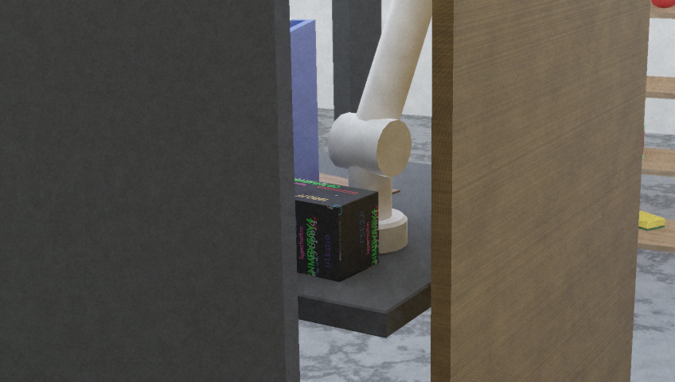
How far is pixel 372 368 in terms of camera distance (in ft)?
8.24

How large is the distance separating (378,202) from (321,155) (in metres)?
0.47

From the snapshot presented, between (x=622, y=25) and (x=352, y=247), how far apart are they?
439 millimetres

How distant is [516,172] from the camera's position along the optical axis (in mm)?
1107

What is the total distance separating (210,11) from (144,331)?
29.0 centimetres

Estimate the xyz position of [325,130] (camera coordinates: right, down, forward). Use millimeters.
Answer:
(-50, -260, 4928)

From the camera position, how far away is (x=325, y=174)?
5.112 ft

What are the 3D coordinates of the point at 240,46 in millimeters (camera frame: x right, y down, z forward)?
(-73, -108, 855)

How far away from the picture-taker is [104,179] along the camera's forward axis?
0.96 meters

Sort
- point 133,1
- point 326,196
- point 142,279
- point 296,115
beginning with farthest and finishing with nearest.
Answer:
1. point 296,115
2. point 326,196
3. point 142,279
4. point 133,1

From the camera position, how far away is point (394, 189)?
147.9cm

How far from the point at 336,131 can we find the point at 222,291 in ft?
1.13

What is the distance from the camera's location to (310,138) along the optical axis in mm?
1429

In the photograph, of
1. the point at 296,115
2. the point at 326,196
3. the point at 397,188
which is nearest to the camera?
the point at 326,196

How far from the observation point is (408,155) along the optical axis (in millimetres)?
1229

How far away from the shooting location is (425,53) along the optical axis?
513.0cm

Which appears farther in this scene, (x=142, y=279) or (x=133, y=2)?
(x=142, y=279)

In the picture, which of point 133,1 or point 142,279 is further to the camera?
point 142,279

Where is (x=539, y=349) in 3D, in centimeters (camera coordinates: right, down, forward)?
(21.6, 17.0, 122.2)

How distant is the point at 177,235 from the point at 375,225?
0.30 m

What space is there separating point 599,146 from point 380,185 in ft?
0.91

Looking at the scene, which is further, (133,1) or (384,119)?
(384,119)

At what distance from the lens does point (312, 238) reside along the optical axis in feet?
3.78
